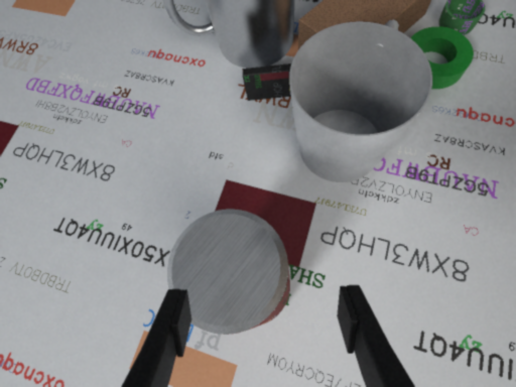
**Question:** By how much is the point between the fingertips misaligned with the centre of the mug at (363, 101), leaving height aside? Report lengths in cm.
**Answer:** 16.3

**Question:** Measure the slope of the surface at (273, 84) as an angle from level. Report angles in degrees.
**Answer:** 90

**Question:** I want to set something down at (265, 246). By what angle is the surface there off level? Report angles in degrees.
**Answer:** 0

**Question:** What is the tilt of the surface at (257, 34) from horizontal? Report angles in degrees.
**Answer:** 89

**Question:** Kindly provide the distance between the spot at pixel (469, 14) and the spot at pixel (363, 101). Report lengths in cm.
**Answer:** 17.4

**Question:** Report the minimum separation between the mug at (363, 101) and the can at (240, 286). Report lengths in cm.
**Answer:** 7.7

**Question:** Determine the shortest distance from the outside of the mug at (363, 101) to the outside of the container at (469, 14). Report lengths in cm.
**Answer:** 10.0

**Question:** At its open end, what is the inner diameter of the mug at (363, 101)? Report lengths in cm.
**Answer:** 9.4

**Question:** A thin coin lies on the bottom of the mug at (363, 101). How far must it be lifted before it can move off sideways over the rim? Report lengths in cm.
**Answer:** 10.0

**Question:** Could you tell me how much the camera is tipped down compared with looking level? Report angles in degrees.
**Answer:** 69

